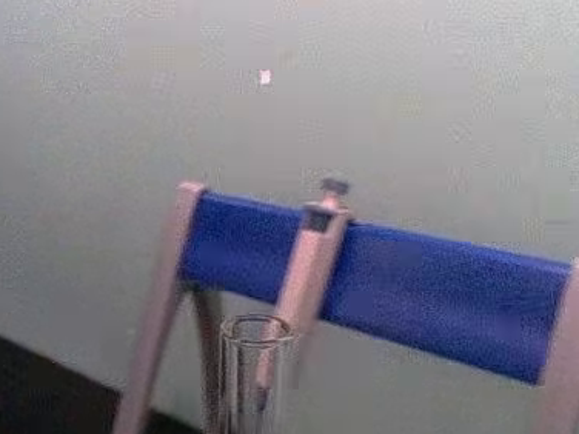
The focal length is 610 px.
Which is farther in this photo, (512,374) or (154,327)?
(154,327)

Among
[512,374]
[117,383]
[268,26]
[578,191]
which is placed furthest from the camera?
[117,383]

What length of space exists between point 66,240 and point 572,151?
540 millimetres

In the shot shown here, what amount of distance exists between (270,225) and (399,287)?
10.4cm

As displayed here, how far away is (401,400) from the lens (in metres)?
0.517

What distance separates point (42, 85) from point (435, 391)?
544mm

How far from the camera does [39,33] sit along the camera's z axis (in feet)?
2.268

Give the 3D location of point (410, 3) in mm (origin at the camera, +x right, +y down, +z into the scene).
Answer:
(89, -159, 482)

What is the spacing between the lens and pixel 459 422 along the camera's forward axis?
49.4 centimetres

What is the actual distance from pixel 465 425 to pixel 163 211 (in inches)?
13.86

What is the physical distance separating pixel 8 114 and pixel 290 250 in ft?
1.626

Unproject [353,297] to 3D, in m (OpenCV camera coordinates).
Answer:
(0.040, 0.052, 0.394)

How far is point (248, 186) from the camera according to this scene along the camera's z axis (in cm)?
57.4

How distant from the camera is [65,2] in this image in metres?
0.664

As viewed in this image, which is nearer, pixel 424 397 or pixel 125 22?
pixel 424 397

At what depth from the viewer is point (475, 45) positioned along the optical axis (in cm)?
46.2

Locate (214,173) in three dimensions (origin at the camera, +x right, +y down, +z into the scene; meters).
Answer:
(-0.073, -0.042, 0.591)

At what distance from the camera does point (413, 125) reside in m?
0.491

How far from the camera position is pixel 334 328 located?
0.541 metres

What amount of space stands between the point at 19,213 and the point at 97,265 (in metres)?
0.151

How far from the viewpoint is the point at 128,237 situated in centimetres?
66.0

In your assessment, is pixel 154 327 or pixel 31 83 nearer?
pixel 154 327

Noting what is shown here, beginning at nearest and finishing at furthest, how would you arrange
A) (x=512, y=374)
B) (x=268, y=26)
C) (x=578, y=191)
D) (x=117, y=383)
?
(x=512, y=374) < (x=578, y=191) < (x=268, y=26) < (x=117, y=383)
